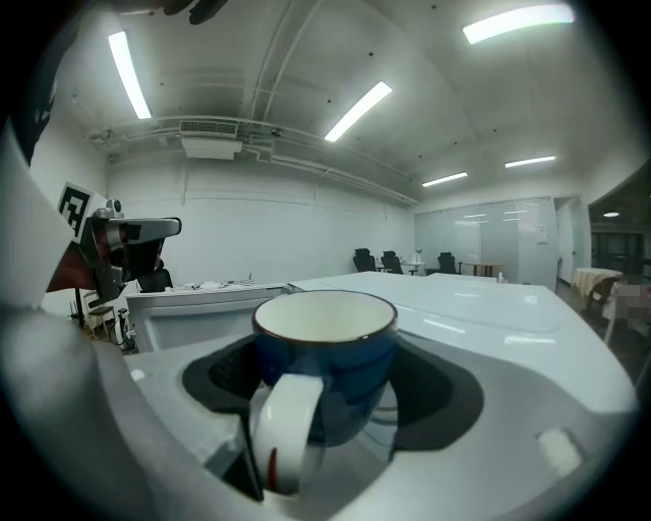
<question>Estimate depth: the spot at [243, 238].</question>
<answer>Around 276.4 cm.</answer>
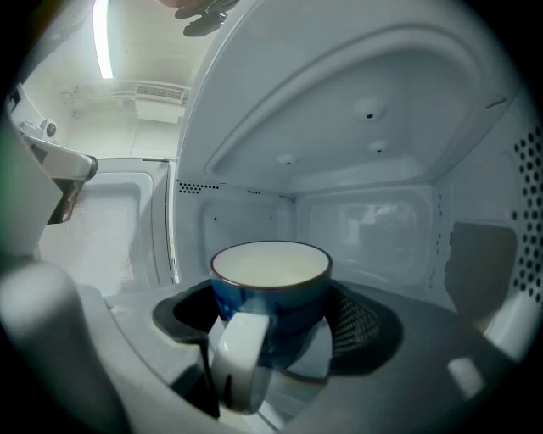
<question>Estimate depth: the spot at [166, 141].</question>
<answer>Around 210.5 cm.</answer>
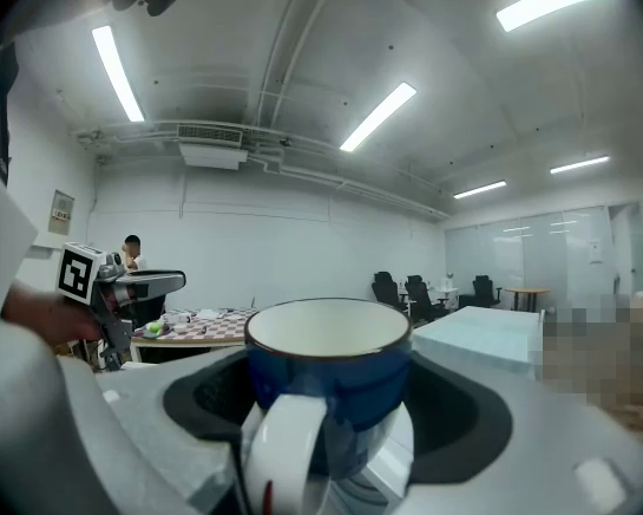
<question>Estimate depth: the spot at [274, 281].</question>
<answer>Around 314.1 cm.</answer>
